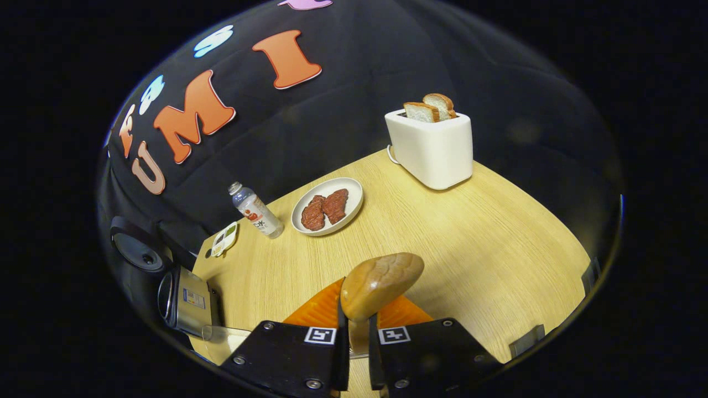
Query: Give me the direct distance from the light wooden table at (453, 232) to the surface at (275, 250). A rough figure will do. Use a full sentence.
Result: The 3D distance between the light wooden table at (453, 232) and the surface at (275, 250) comes to 42 cm.
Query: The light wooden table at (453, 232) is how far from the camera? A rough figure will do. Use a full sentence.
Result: From the viewpoint of this photo, the light wooden table at (453, 232) is 28 cm away.
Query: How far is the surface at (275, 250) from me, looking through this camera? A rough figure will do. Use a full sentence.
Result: Relative to the camera, the surface at (275, 250) sits at a depth of 42 cm.
